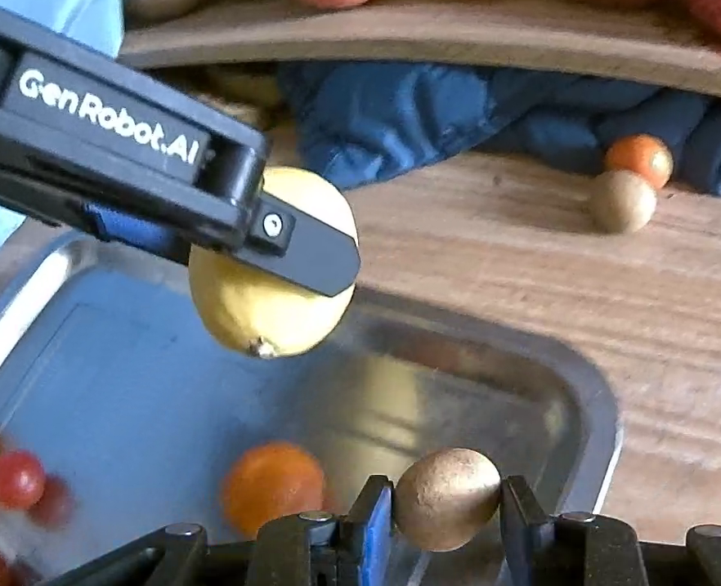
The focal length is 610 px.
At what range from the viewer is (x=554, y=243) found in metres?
0.25

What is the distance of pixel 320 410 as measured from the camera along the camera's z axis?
222mm

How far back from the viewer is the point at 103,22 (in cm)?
34.2

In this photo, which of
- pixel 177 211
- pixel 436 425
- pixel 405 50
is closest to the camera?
pixel 177 211

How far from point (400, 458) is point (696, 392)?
10.7 cm

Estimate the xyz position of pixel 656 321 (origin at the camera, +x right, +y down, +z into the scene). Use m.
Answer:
(0.113, 0.010, 0.214)

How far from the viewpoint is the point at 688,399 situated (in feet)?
0.62

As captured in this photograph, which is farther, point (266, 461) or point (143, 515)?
point (143, 515)

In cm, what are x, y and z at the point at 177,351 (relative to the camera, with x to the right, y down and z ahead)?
(-8.1, 2.4, 25.9)

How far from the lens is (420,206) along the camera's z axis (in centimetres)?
28.8

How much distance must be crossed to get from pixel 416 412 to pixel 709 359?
4.35 inches

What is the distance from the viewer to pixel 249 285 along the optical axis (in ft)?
0.55

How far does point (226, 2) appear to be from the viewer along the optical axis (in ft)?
1.19

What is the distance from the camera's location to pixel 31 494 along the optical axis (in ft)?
0.70

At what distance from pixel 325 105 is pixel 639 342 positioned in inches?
7.82

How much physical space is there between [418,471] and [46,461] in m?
0.18

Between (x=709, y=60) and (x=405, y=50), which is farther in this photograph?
(x=405, y=50)
